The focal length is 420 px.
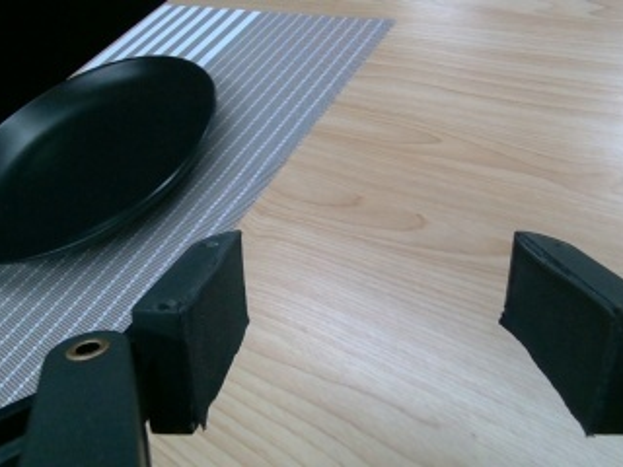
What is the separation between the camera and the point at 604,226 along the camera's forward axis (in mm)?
196

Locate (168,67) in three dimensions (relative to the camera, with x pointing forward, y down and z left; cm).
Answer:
(35.6, -13.7, 11.7)

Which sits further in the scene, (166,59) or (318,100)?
(166,59)

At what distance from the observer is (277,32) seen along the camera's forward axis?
390 mm

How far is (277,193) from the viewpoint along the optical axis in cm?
27.1

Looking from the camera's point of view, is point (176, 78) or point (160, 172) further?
point (176, 78)

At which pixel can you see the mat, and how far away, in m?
(252,125), 0.319 m

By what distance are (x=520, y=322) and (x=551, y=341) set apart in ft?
0.037

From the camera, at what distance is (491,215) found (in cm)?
21.8

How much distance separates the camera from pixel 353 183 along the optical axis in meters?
0.259

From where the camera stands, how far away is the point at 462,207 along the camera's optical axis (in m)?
0.226

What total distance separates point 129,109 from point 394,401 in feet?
1.035

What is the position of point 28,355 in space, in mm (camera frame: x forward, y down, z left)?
(253, 70, 162)

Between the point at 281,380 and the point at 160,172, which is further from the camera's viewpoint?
the point at 160,172

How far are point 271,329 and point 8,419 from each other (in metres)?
0.158

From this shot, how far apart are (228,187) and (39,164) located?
177mm

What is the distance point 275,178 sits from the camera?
0.280 meters

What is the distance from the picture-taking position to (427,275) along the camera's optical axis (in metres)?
0.209
